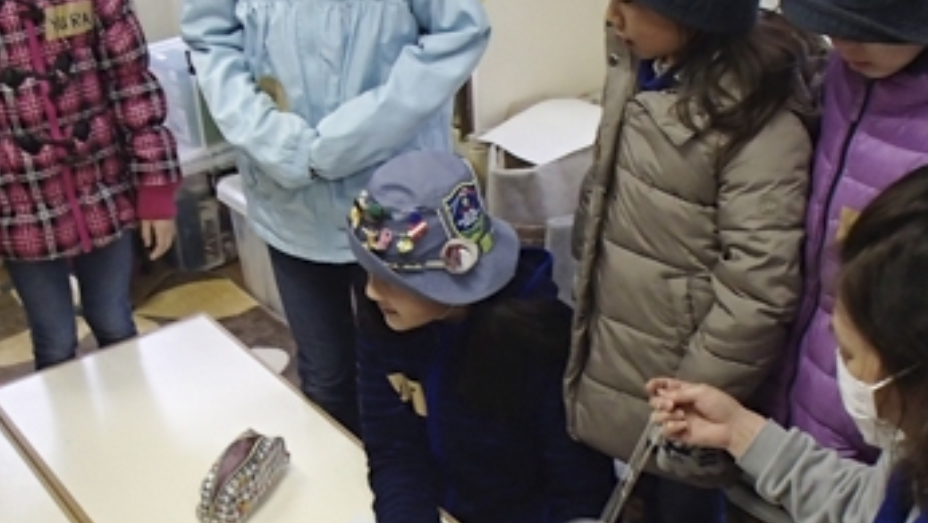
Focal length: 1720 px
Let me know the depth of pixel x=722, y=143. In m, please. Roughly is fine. Somewhere near 2.36 m.
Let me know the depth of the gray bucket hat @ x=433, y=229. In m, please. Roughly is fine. Somewhere near 2.34 m.
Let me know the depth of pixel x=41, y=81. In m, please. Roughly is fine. Somewhere near 2.95 m.
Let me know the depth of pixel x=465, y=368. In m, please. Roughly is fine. Somewhere near 2.46 m.
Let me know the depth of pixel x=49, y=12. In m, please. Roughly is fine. Somewhere near 2.90 m.
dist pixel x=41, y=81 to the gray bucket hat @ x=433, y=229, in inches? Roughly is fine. The distance is about 37 in.
